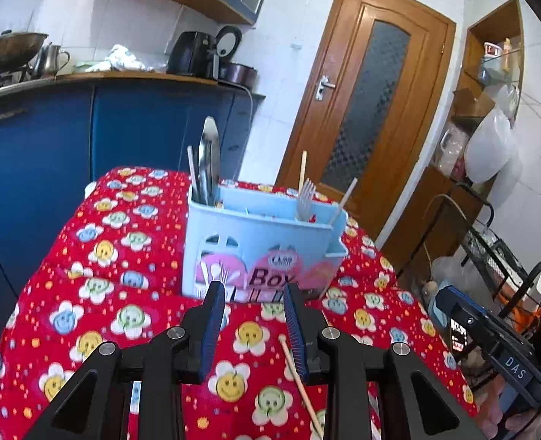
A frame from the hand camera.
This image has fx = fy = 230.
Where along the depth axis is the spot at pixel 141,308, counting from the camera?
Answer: about 20.1 centimeters
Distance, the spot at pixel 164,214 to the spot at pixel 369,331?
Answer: about 34.6 centimeters
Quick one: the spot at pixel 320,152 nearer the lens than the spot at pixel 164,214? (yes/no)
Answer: no
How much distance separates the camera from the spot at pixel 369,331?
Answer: about 26.2 centimeters
